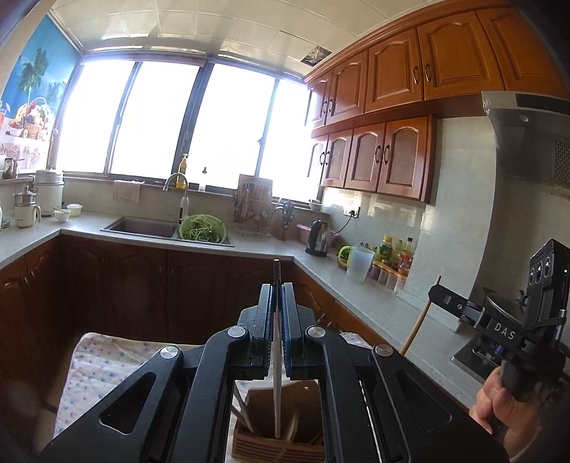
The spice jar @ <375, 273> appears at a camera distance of 1.102 m.
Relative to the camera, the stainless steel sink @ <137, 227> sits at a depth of 1.308 m.
